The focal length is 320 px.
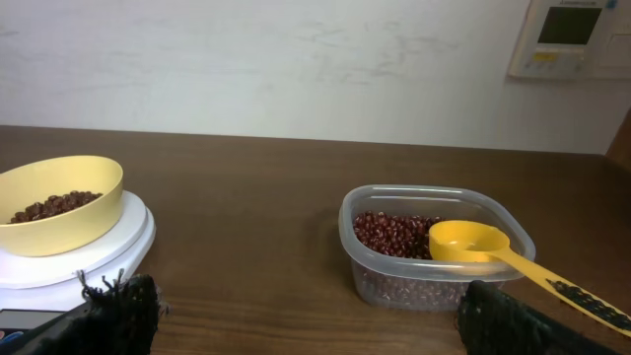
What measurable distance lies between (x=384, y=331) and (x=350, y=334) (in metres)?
0.029

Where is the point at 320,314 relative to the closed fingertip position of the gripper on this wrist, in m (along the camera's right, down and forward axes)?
(0.007, 0.088, 0.191)

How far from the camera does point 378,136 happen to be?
24.49 inches

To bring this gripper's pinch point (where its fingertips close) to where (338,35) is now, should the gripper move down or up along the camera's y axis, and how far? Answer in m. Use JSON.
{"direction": "up", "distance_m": 0.272}

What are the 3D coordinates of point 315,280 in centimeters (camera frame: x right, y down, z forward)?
(0.3, 10.3, 31.9)

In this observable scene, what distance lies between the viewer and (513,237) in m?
0.281

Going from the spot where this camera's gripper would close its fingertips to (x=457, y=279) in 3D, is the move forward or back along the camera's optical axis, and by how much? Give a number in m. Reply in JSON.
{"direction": "forward", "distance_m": 0.145}

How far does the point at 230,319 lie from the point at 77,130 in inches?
21.97

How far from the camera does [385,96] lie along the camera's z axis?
0.583 m

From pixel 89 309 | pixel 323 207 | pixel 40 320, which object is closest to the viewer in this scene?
pixel 89 309

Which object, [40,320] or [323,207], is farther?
[323,207]

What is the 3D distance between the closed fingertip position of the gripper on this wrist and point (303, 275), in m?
0.237

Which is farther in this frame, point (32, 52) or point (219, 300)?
point (32, 52)

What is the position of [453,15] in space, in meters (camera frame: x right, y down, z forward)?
(0.226, -0.261, 0.513)

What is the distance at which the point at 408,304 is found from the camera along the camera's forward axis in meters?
0.281

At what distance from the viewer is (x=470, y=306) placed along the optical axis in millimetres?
91

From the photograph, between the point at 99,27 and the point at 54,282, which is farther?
the point at 99,27

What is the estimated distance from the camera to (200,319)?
10.83 inches

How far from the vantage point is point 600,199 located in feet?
1.568

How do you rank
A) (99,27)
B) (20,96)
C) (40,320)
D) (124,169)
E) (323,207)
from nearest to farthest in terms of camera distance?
(40,320) < (323,207) < (124,169) < (99,27) < (20,96)

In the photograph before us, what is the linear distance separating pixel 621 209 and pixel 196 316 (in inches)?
22.77

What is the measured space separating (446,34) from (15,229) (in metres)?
0.600

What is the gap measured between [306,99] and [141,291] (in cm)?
53.3

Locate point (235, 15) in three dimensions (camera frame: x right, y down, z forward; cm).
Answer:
(-12.8, -26.6, 52.3)

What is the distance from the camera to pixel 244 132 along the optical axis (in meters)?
0.627

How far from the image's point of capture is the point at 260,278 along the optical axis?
0.318 meters

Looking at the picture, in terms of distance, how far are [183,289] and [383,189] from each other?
0.219 metres
